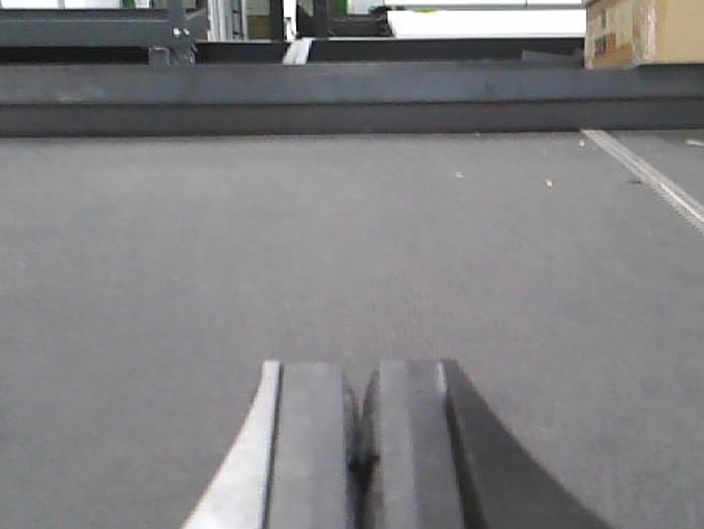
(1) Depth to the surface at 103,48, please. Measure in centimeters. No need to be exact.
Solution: I'd estimate 168 cm.
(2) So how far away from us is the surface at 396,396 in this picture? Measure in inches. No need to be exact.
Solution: Close to 4 in.
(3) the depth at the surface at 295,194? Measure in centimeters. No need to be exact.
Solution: 78 cm or so.
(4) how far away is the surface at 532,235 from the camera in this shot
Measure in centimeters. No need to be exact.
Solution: 68 cm.
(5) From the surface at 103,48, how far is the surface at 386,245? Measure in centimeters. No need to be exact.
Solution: 126 cm or so.
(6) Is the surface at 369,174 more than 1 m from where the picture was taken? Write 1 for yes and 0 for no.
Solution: 0
